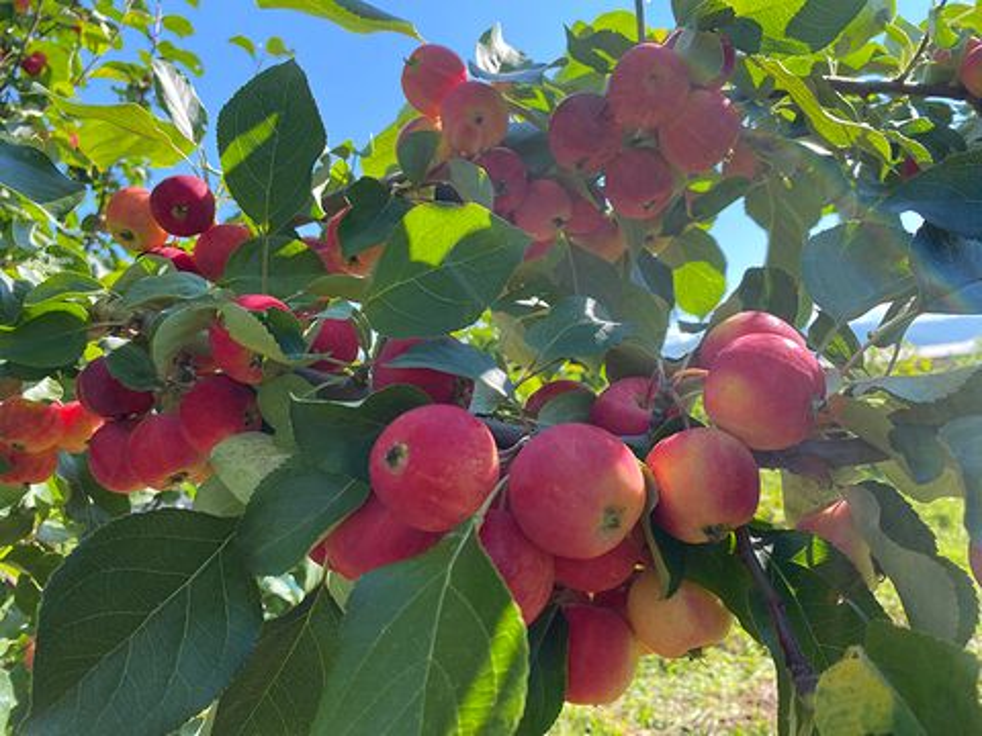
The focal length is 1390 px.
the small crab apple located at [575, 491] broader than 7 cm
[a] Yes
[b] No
b
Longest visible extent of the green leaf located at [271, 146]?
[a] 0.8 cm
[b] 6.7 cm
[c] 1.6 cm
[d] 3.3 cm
b
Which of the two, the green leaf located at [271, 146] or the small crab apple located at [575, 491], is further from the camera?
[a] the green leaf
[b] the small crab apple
a
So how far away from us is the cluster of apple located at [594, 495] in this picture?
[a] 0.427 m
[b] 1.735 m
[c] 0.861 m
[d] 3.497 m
a
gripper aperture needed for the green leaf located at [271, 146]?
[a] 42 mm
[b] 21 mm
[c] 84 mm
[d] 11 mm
a
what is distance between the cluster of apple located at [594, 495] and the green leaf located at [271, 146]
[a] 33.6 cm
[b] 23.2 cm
b
